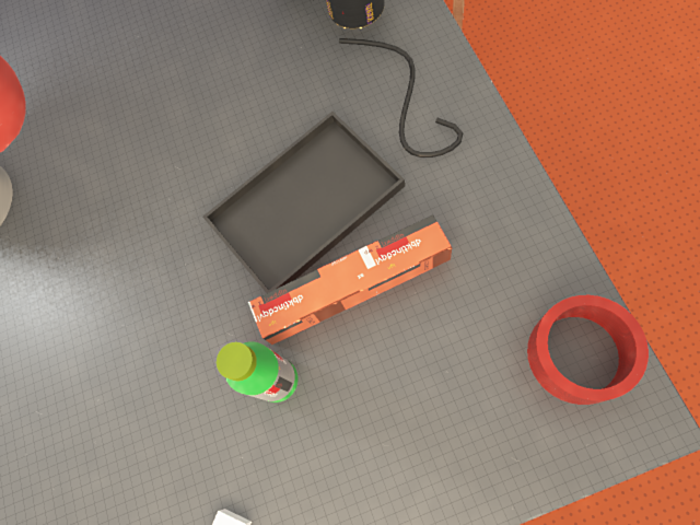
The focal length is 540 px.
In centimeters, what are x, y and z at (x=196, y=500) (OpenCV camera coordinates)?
(-15.2, 23.5, 53.8)

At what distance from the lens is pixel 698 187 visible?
4.496 ft

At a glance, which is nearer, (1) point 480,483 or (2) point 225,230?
(1) point 480,483

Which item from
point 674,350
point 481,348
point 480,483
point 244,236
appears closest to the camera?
point 480,483

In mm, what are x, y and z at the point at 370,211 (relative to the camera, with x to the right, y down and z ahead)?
(22, -56, 602)

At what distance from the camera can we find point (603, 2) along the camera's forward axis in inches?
62.35

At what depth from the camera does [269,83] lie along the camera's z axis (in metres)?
0.688

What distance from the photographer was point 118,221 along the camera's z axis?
0.653 metres

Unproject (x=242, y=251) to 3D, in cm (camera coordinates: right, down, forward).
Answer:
(-12.2, -1.3, 61.5)

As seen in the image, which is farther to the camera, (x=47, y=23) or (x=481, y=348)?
(x=47, y=23)

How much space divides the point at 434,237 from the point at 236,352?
23.1 cm

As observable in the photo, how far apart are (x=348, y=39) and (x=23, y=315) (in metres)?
0.511

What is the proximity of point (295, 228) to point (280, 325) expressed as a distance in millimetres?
124

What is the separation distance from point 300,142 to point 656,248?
1.074 meters

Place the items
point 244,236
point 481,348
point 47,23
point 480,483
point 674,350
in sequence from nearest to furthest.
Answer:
point 480,483, point 481,348, point 244,236, point 47,23, point 674,350

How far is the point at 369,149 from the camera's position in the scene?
0.620m

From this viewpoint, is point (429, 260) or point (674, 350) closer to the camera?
point (429, 260)

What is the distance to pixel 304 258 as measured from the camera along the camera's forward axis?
0.602 m

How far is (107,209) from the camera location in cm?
66.0

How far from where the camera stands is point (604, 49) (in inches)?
60.36

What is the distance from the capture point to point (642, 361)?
480 millimetres

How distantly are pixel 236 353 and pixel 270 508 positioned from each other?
0.605ft

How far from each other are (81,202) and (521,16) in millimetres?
1414
